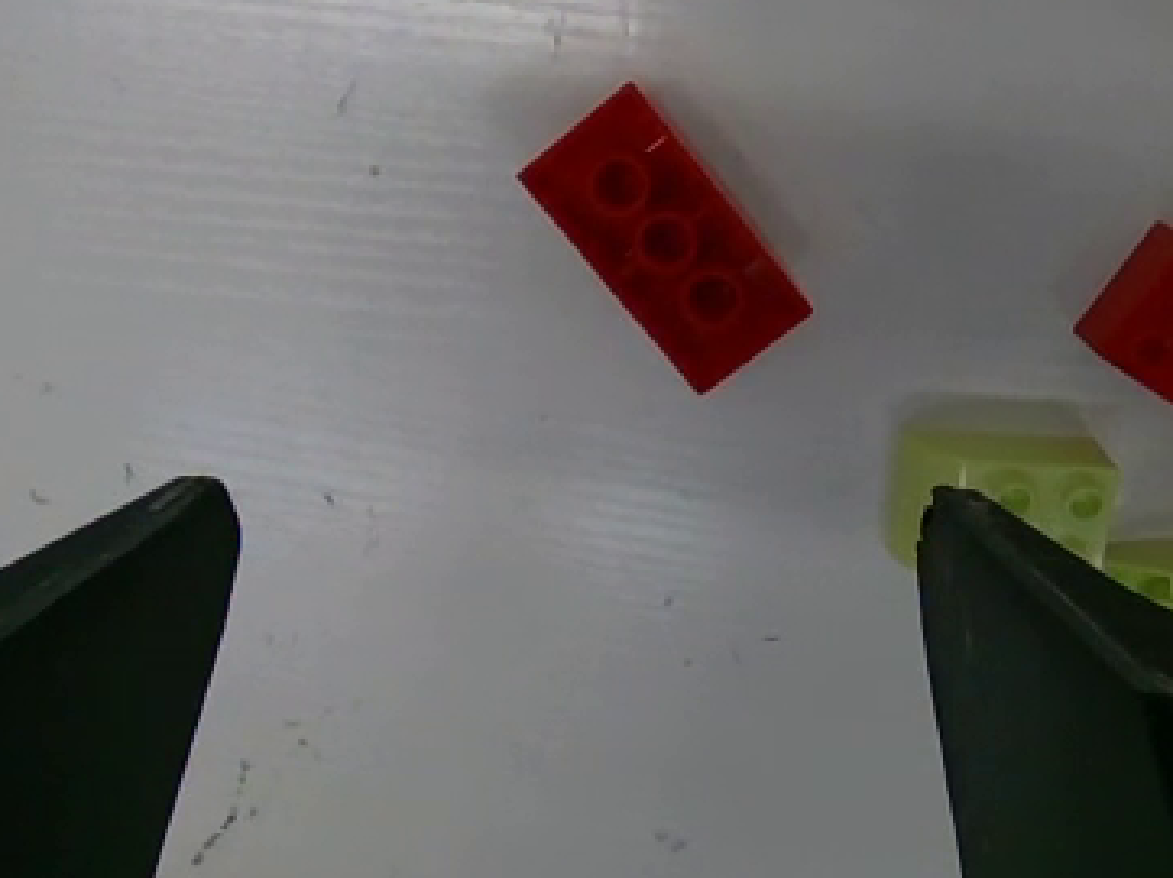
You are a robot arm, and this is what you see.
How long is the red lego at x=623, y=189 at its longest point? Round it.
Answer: 6 cm.
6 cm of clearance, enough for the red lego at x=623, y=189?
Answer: Yes.
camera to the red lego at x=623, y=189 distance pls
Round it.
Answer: 27 cm.
